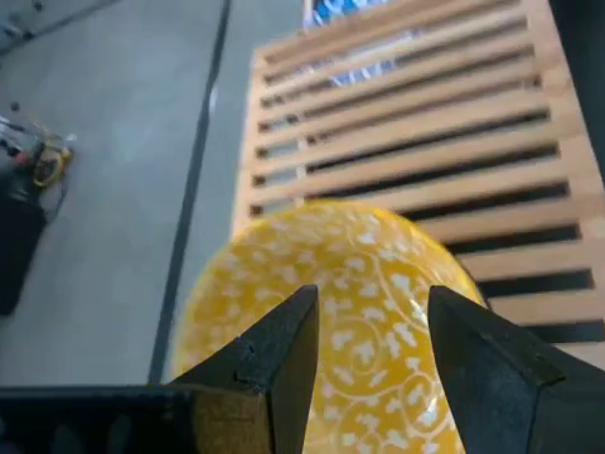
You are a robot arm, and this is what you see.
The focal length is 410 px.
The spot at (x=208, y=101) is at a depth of 2.16 m.
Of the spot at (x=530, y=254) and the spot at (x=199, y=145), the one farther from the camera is the spot at (x=199, y=145).
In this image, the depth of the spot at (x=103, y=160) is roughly 2.42 m.
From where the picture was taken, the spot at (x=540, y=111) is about 0.25 m away.
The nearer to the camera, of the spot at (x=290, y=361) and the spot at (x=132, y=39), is the spot at (x=290, y=361).
